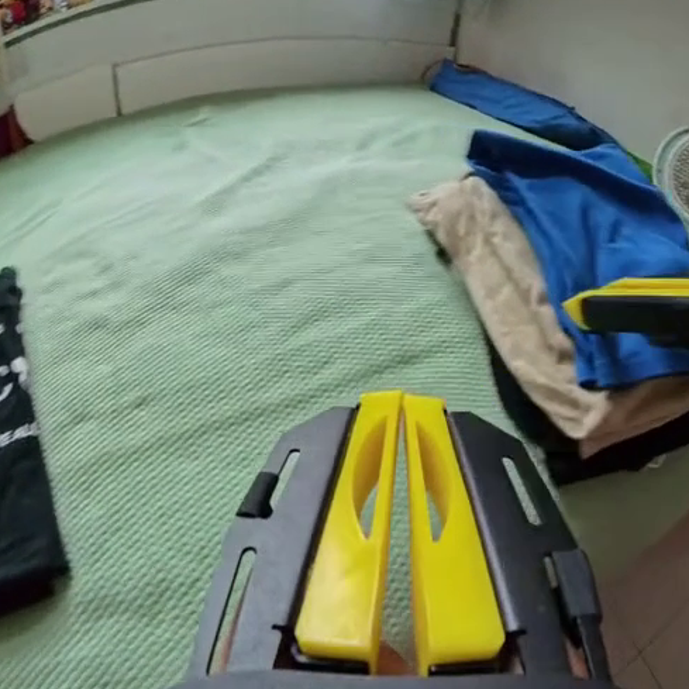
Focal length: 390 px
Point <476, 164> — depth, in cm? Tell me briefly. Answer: Roughly 39.9 centimeters.
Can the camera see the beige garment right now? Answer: Yes.
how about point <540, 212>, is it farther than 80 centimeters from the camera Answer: No.
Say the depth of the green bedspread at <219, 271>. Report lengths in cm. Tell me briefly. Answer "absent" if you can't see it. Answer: Around 49.2 centimeters.
